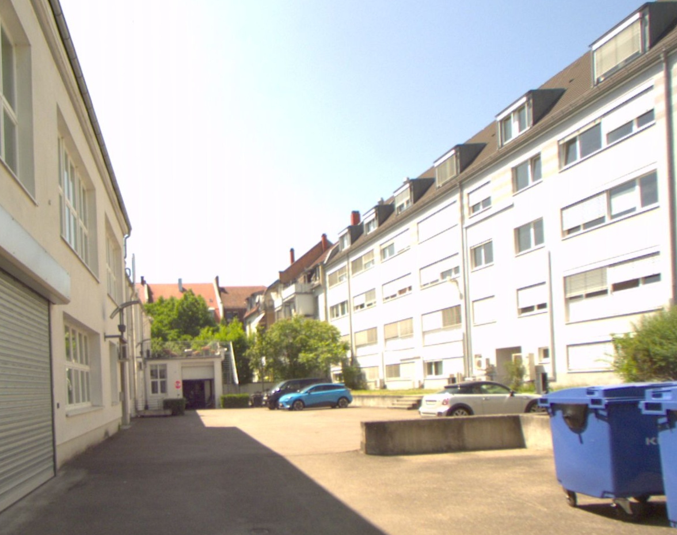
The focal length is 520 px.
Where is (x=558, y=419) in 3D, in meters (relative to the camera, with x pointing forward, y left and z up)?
(6.26, -2.28, -1.68)

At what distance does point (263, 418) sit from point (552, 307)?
1426cm

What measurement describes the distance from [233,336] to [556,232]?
29.9 meters

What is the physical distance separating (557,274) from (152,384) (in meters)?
25.5

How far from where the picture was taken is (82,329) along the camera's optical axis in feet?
38.0

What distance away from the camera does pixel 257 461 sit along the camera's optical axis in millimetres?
10055

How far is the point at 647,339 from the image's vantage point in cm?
1780

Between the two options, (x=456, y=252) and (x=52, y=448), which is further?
(x=456, y=252)

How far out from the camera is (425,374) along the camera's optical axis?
37.0m

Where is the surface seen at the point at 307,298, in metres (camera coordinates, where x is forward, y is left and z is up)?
(55.26, 3.48, -3.10)

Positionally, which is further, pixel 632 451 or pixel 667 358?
pixel 667 358

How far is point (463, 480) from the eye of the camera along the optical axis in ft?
27.5

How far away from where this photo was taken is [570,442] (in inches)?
240

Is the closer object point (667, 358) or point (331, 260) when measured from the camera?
point (667, 358)

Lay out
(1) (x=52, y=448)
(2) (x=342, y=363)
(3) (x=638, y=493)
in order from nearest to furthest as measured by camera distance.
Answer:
(3) (x=638, y=493) < (1) (x=52, y=448) < (2) (x=342, y=363)

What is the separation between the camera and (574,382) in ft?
85.9

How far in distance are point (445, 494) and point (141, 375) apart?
29500 mm

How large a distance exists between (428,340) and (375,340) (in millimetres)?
7438

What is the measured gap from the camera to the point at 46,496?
23.0ft

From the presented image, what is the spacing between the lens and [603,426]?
18.5 feet

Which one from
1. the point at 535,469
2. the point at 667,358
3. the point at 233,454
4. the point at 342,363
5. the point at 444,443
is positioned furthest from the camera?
the point at 342,363

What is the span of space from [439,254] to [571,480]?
30803 mm

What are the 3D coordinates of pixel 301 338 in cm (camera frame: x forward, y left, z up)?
(4520, 332, -591)
